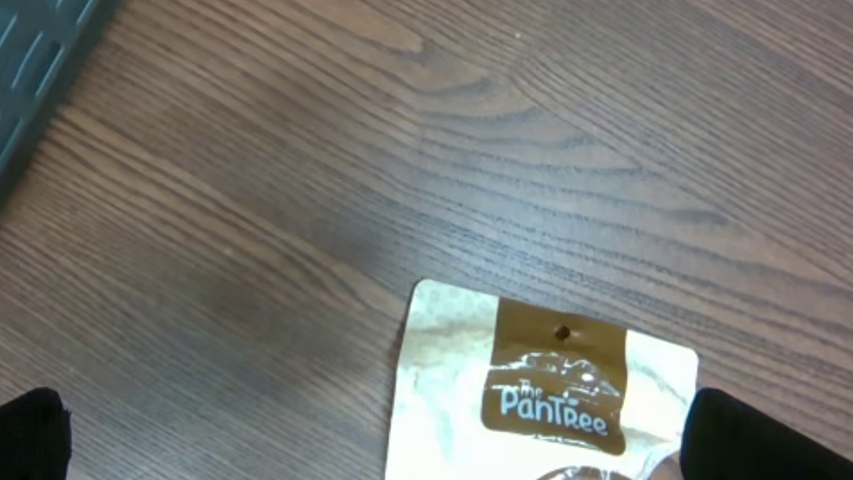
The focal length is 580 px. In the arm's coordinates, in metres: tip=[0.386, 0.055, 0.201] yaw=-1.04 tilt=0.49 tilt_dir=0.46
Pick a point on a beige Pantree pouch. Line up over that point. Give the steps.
Beige Pantree pouch: pixel (545, 394)
Spot straight below the gripper: (345, 294)
Error right in the picture ≈ 0.097 m
Error up in the picture ≈ -0.046 m
Picture right, in the arm's axes = (cos(yaw), sin(yaw)) = (cos(-1.04), sin(-1.04)) = (0.506, -0.862)
Picture up, in the arm's axes = (-sin(yaw), cos(yaw)) = (0.862, 0.506)
Move = error right · picture right + error up · picture up = 0.097 · (0.506, -0.862) + (-0.046) · (0.862, 0.506) = (0.009, -0.107) m
New position = tip + move = (0.386, 0.055) + (0.009, -0.107) = (0.395, -0.052) m
Distance to move = √(0.009² + (-0.107)²) = 0.107 m
Lined up to begin with (within 0.02 m)? 0.107 ≥ 0.02, so no
